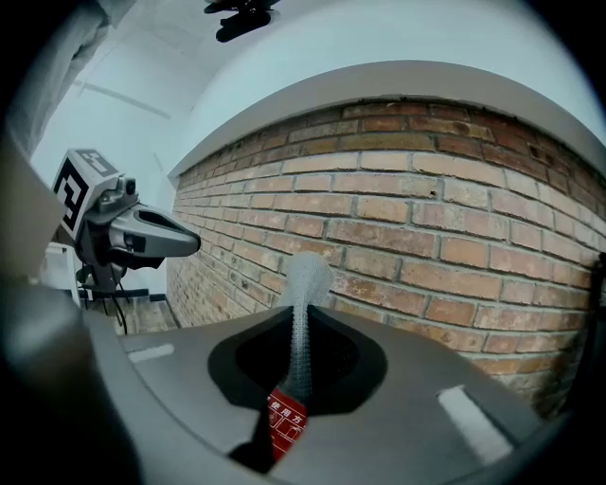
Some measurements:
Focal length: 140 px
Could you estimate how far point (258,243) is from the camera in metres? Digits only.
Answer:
0.450
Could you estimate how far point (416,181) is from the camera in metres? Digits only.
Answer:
0.242
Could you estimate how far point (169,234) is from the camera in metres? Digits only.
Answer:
0.127
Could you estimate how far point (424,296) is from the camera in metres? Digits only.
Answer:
0.217
